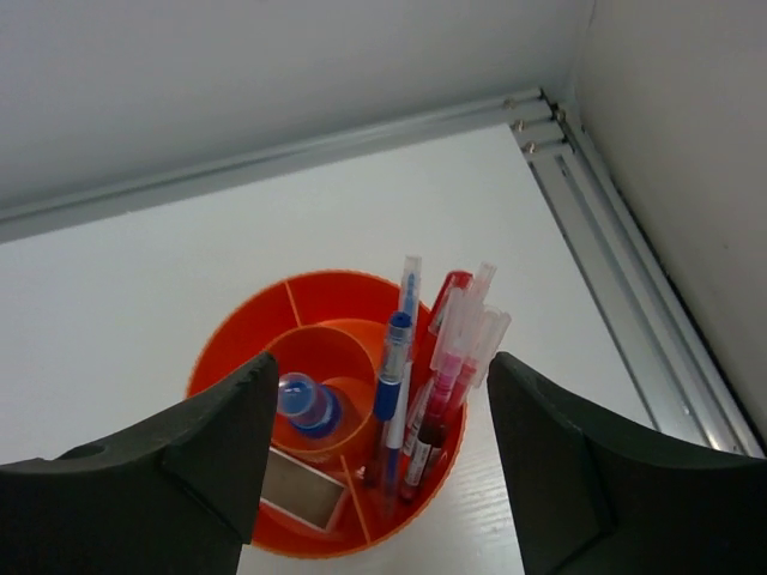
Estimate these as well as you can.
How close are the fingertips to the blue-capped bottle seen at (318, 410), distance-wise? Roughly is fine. Close to 5 centimeters.
